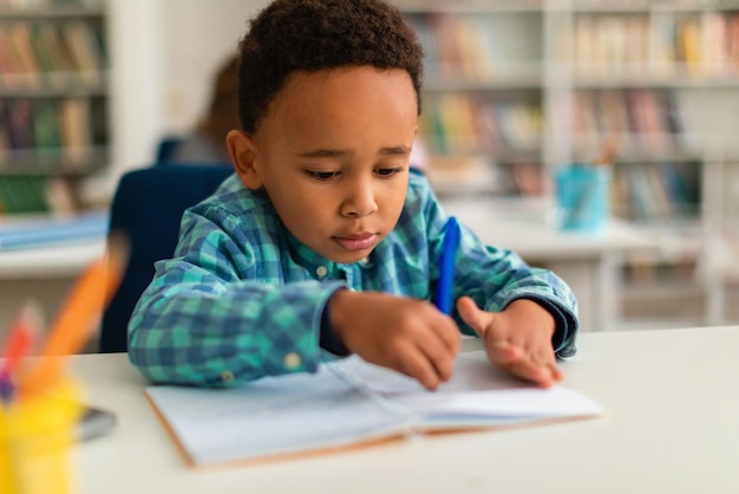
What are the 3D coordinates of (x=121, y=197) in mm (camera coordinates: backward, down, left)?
(-1435, -76, 385)

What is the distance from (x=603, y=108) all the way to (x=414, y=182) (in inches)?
139

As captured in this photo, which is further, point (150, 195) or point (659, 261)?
point (659, 261)

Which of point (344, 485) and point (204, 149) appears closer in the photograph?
point (344, 485)

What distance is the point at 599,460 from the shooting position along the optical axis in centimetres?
64

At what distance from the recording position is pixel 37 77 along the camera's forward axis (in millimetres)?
4484

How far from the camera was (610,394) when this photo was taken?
31.5 inches

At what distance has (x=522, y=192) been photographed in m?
4.63

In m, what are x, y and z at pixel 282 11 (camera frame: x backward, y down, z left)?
(-1.03, -0.26, 0.10)

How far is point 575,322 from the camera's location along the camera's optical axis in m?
0.96

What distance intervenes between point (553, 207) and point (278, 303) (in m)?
2.18

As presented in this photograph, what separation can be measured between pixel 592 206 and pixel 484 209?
1.68 ft

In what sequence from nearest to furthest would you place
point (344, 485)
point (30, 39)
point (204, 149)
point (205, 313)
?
point (344, 485)
point (205, 313)
point (204, 149)
point (30, 39)

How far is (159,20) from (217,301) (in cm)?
423

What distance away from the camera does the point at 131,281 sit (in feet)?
4.52

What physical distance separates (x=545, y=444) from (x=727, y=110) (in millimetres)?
4442

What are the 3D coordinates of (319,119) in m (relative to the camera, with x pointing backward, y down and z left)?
(-0.97, -0.13, 0.05)

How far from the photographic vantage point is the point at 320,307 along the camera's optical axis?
0.77 metres

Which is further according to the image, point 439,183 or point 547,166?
point 547,166

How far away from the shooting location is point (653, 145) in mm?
4602

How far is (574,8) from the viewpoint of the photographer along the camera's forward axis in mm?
4398

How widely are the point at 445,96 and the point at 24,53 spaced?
204 centimetres

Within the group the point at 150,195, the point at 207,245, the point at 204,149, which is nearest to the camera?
the point at 207,245
